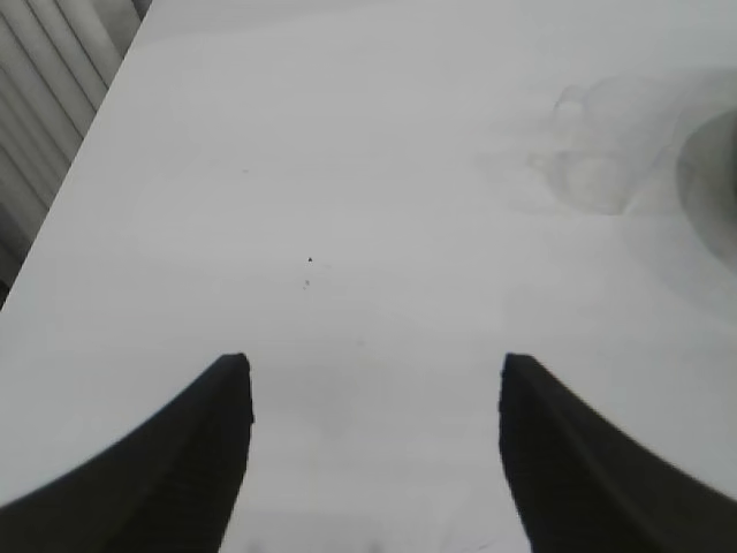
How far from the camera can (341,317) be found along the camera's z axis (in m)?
0.388

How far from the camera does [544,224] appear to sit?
0.432 meters

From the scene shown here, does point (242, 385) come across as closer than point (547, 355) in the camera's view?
Yes

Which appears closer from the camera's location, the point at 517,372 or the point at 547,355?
the point at 517,372

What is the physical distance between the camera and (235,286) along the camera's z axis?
0.403m

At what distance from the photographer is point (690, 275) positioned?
40.5 cm

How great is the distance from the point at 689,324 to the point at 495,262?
0.419 feet

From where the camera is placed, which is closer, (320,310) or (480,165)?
(320,310)

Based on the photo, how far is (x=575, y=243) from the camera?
422 millimetres

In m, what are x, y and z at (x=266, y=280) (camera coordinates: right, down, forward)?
(-0.074, 0.013, 0.405)

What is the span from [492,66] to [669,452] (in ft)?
1.143

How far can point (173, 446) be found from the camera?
0.277 ft

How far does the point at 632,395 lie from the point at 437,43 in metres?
0.356

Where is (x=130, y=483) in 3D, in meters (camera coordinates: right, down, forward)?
(-0.030, 0.028, 0.074)

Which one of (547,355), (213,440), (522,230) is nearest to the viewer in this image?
(213,440)

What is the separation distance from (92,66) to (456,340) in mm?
596

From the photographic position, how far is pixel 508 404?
0.117 m

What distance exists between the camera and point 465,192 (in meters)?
0.449

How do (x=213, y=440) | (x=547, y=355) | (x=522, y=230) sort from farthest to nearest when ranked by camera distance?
(x=522, y=230), (x=547, y=355), (x=213, y=440)

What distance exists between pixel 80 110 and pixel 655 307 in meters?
0.689

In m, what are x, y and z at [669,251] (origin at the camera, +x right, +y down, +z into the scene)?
(0.205, -0.007, 0.417)

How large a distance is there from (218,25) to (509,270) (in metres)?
0.372

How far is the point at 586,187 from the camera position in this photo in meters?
0.451
